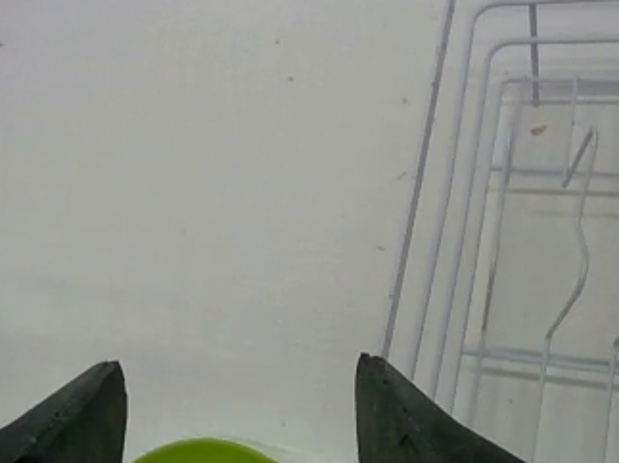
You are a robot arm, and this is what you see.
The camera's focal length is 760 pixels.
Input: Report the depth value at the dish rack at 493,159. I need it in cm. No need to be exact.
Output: Maybe 46 centimetres.
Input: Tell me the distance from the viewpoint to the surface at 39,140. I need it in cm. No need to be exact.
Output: That's 58 centimetres.
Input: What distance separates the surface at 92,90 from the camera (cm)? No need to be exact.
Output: The surface at 92,90 sits about 59 centimetres away.
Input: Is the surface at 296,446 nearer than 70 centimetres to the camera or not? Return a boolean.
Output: True
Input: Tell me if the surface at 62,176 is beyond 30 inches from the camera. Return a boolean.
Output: False
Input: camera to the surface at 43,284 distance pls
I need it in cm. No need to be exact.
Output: 52 centimetres or so.
